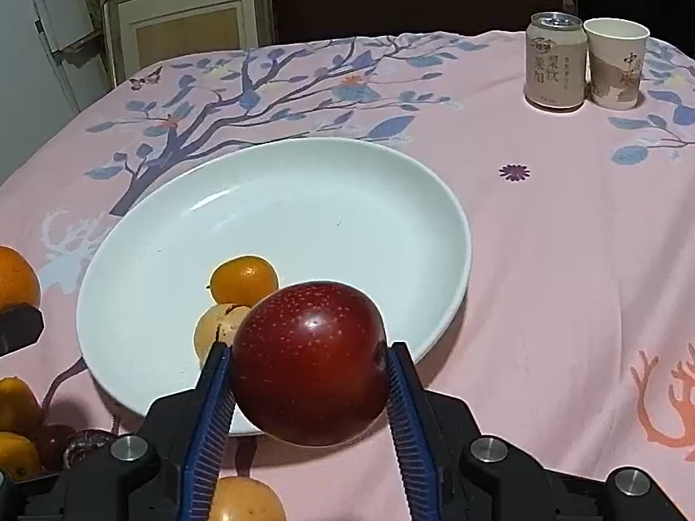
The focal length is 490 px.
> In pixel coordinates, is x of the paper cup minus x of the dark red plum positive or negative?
positive
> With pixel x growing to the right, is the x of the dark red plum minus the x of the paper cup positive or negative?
negative
